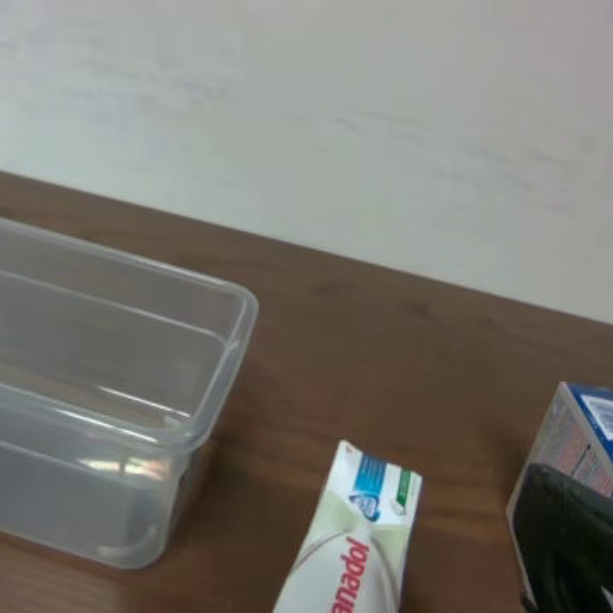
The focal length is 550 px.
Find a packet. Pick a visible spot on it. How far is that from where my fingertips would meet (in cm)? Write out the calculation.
Where the fingertips would meet: at (240, 507), depth ≈ 9.5 cm
Packet: at (343, 579), depth ≈ 24.4 cm
Ahead = object depth - fingertip depth = 24.4 - 9.5 = 14.9 cm
Right of the fingertips ≈ 4.5 cm
Down from the fingertips ≈ 8.8 cm
Straight-line distance = sqrt(ahead^2 + right^2 + down^2) = sqrt(14.9^2 + 4.5^2 + 8.8^2) = 17.9 cm
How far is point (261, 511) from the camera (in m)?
0.30
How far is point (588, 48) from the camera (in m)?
0.49
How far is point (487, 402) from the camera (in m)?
0.43
